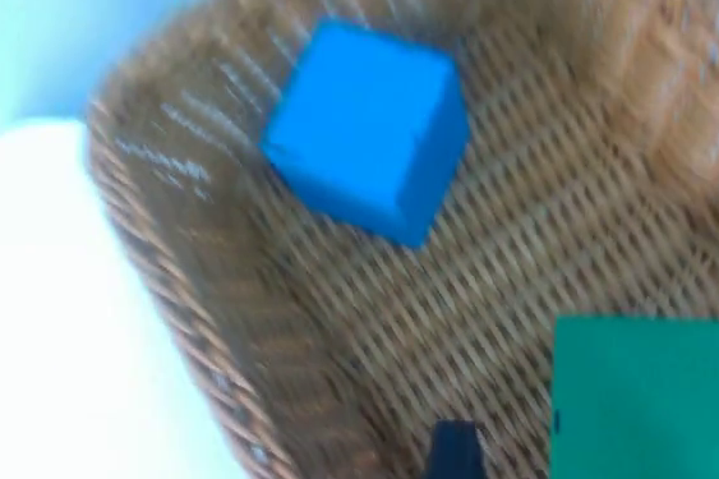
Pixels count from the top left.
Which has more distance from the camera: the green cube located at [649, 410] or the blue cube located at [365, 130]?
The blue cube.
need width of the blue cube located at [365, 130]
Give it in inches.
2.7 in.
Between the blue cube located at [365, 130] and the green cube located at [649, 410], what's the distance? Give it in inches.
4.7 in.
